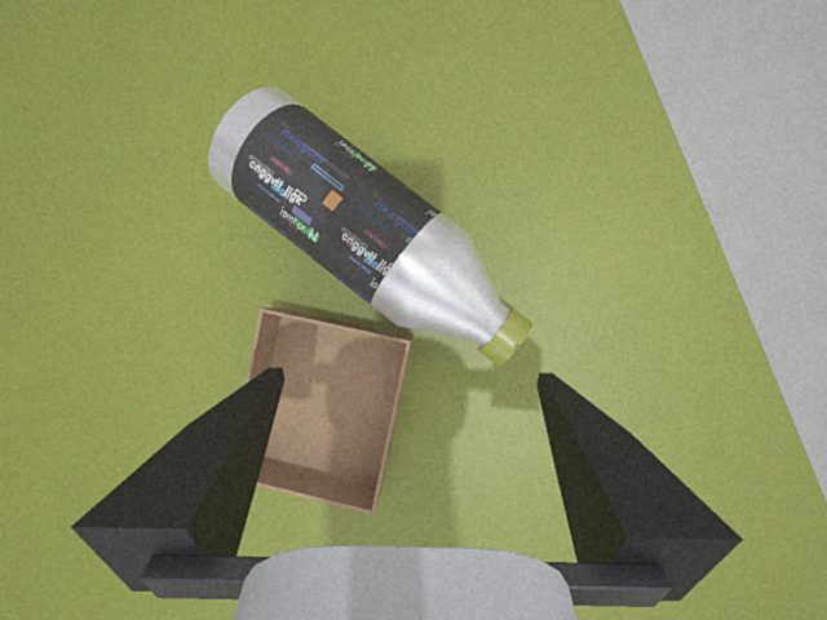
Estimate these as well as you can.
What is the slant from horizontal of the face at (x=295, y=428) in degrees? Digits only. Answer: 0
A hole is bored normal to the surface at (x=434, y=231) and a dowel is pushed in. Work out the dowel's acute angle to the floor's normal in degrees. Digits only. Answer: 37
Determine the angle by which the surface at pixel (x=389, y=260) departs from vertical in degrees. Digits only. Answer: 79
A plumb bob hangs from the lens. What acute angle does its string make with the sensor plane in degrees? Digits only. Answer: 85
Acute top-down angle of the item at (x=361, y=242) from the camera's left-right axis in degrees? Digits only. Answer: 38
